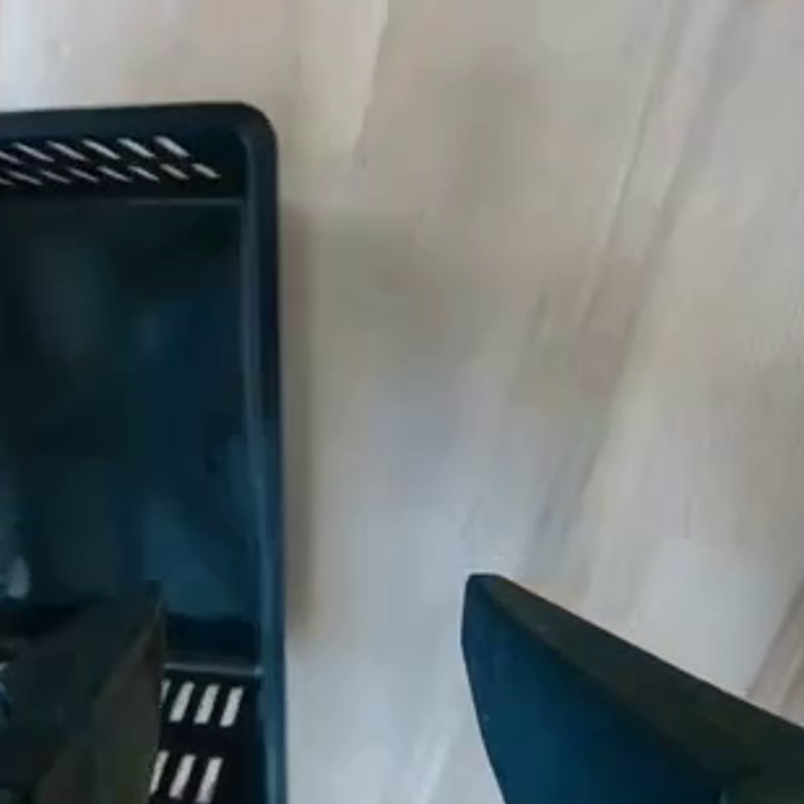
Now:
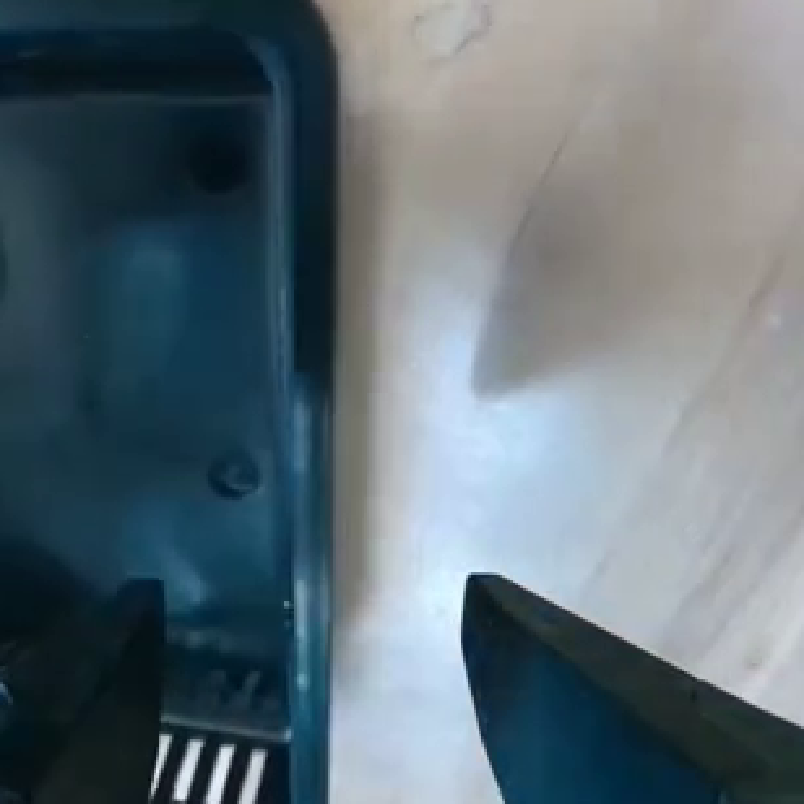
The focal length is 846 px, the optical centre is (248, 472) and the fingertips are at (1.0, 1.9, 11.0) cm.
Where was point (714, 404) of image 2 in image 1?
[520, 391]
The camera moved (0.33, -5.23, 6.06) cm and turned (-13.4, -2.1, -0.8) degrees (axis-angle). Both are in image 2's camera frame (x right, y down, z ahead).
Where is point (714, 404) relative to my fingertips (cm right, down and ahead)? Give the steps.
Match in image 1: (520, 391)
Lens distortion: small
Corrected for the turn = (520, 391) rotated by (13.4, 2.1, 0.8) degrees = (573, 185)
Disparity in y = 185 - 404 = -219 px
Pixels from centre = 185 - 472 = -287 px
Depth = (focal length * move down - pixels from centre * move ahead) / disparity = (846 * (-5.23) - (-287) * 6.06) / (-219) = (-4424.58 - (-1739.22)) / (-219) = -2685.36 / (-219) = 12.3 cm
Right of the camera = (x - centre x) * depth / focal length = (714 - 248) * 12.3 / 846 = 6.8 cm
Down from the camera = (y - centre y) * depth / focal length = (404 - 472) * 12.3 / 846 = -1.0 cm
Offset = (right, down, depth) - fingertips = (6.8, -1.0, 12.3) - (1.0, 1.9, 11.0) = (5.8, -2.9, 1.3) cm
Between the fingers? no
